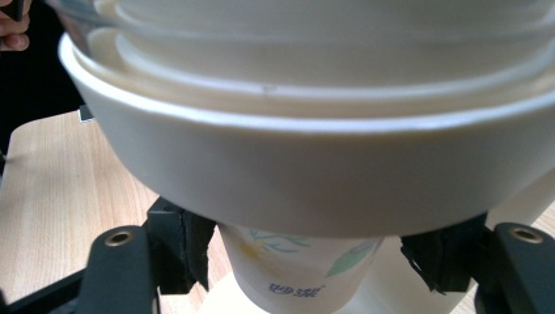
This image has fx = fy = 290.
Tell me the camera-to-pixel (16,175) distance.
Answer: 11.8 inches
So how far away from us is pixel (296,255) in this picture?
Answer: 2.8 inches
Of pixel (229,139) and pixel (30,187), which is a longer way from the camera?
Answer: Pixel (30,187)
